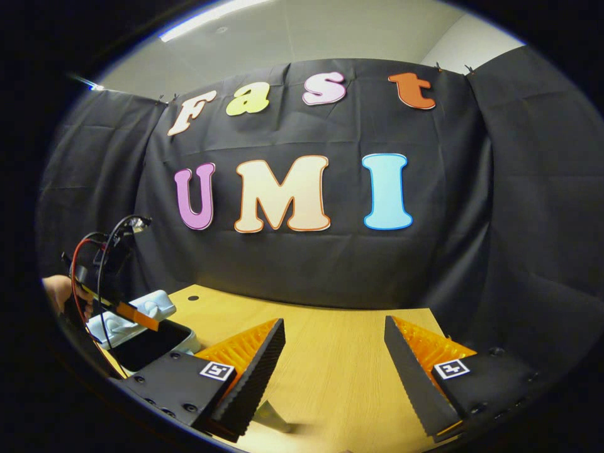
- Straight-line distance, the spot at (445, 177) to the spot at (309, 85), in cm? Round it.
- ~76 cm
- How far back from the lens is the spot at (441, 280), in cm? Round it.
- ~66 cm
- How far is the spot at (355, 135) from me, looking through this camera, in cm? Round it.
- ~69 cm
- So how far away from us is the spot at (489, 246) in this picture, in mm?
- ~570 mm
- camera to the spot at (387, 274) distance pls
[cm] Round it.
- ~67 cm
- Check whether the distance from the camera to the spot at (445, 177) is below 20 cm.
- No
